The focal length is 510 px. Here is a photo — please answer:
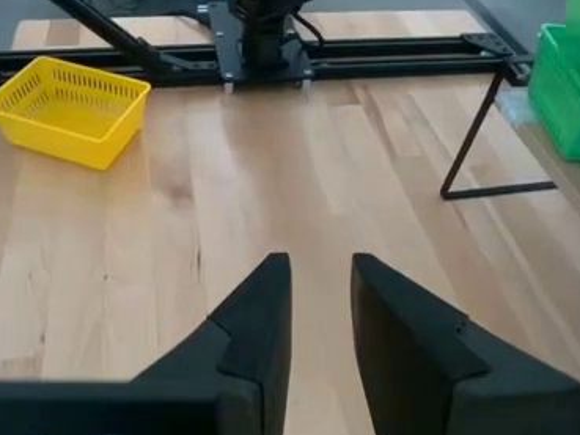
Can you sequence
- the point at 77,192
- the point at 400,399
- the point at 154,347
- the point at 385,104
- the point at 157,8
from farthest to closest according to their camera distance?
the point at 157,8 → the point at 385,104 → the point at 77,192 → the point at 154,347 → the point at 400,399

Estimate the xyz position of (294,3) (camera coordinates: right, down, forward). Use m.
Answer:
(0.005, -0.264, 0.614)

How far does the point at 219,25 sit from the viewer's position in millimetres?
737

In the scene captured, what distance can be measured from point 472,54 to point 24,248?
0.675m

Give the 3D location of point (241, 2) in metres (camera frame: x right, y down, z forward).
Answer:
(-0.062, -0.272, 0.625)

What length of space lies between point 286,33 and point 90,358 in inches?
19.60

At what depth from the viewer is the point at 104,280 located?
46.1cm

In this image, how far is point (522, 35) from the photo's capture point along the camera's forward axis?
2.602 metres

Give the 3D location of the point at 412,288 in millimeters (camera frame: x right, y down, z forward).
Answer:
(21, 12, 91)

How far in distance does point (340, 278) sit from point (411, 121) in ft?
0.924

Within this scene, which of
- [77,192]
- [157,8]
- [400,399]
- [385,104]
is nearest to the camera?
[400,399]

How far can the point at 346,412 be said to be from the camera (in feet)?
1.345

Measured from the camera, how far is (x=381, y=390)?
87 mm

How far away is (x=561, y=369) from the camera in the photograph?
0.459m

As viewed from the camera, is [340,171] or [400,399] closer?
[400,399]

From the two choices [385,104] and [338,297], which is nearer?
[338,297]

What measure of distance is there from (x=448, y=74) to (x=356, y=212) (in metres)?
0.333

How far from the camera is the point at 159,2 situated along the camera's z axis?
188.6 cm

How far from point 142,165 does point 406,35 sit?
48.4 cm

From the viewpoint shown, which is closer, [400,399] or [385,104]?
[400,399]

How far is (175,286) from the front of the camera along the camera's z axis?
466mm

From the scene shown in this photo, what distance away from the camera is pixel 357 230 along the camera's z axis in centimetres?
53.9
